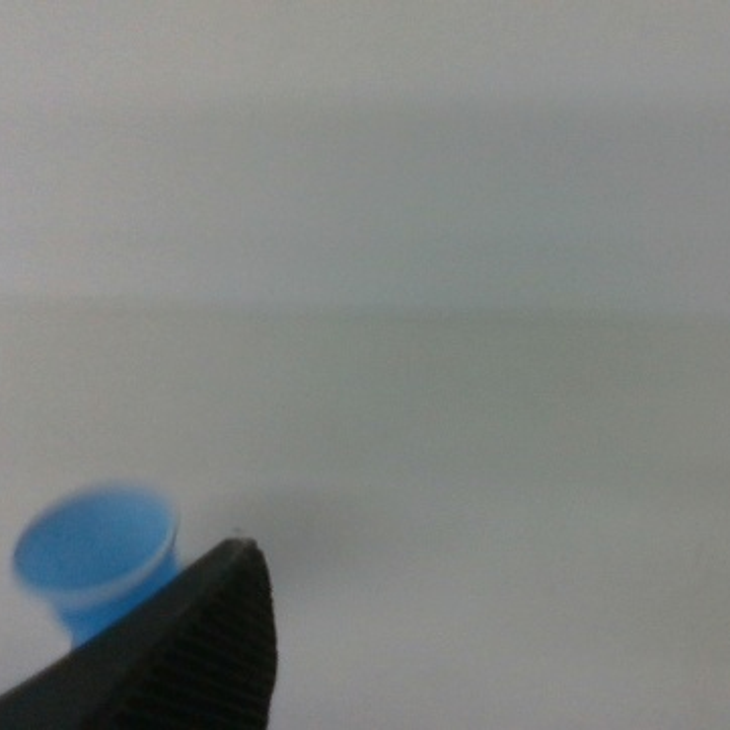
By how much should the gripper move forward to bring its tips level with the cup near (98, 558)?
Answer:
The forward offset of the cup near (98, 558) from the gripper's fingertips along the tool axis is 0.272 meters.
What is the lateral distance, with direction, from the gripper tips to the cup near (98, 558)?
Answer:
Laterally, the cup near (98, 558) lies away from the gripper tips by 0.195 meters left.
